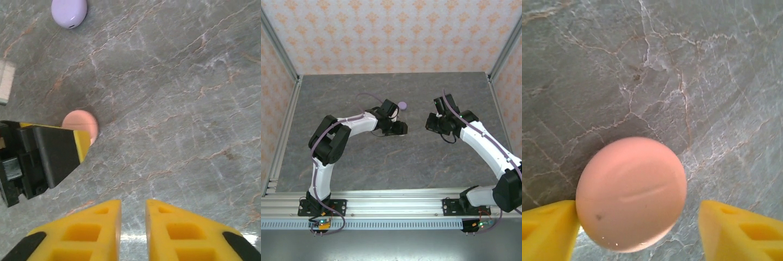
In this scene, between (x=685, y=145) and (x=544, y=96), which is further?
(x=685, y=145)

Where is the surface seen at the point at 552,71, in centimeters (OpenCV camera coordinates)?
(-3.8, -2.3, 7.8)

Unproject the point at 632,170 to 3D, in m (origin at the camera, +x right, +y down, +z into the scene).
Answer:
(-0.008, 0.015, 0.079)

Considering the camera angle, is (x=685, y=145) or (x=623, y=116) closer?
(x=623, y=116)

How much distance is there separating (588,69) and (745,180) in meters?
0.13

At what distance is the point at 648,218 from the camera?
82mm

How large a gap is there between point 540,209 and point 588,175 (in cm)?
2.1

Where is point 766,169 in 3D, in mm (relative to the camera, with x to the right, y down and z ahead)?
(87, 30, 172)

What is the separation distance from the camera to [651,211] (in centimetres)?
8.3

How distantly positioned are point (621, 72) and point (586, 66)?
0.02 metres

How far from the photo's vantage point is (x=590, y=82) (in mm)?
87

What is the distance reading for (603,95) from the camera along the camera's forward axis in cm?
9.1

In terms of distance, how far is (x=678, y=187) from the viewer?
0.299 feet

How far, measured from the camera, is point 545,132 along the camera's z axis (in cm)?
8.0

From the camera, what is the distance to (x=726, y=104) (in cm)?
13.6

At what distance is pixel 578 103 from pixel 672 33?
2.29 inches

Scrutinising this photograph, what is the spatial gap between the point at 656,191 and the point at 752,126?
101mm

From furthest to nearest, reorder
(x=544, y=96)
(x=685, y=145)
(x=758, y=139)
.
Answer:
(x=758, y=139) → (x=685, y=145) → (x=544, y=96)

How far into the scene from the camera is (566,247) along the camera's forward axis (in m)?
0.07

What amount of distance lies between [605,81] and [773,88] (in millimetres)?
129

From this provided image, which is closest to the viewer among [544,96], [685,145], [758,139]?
[544,96]

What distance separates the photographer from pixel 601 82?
90mm
